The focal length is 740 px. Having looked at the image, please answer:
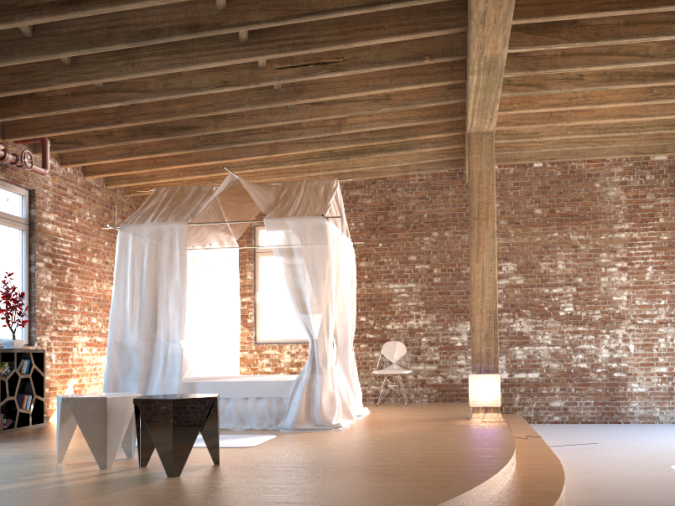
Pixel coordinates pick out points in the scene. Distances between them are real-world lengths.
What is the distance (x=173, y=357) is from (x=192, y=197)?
189 centimetres

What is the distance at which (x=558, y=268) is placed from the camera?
10.4 m

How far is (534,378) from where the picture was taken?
10.3 meters

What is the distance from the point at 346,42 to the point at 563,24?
1920 mm

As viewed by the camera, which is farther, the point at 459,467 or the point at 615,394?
the point at 615,394

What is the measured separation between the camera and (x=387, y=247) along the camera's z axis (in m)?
10.9

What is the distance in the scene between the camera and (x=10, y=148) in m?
8.23

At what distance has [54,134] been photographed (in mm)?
8025

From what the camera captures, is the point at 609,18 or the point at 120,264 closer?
the point at 609,18

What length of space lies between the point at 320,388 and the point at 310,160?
3.78 m

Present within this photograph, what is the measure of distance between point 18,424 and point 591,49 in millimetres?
6873

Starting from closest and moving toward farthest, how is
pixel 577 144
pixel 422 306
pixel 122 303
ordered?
pixel 122 303 → pixel 577 144 → pixel 422 306

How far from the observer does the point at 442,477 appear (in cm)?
431

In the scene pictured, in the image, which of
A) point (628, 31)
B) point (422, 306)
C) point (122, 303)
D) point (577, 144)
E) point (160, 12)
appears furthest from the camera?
point (422, 306)

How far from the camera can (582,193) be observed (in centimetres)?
1051

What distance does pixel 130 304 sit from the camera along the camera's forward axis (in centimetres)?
757

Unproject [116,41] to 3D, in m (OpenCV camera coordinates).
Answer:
(-1.75, -1.66, 6.04)

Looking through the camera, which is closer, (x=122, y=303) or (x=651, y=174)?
(x=122, y=303)

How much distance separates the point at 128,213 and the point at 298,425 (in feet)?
17.6

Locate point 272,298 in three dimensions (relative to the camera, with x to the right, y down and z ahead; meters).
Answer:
(-0.98, 0.69, 11.15)

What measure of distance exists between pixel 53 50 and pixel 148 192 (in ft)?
15.9

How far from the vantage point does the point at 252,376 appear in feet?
26.7

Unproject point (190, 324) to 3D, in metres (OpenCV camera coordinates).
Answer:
(-1.88, 0.92, 9.47)
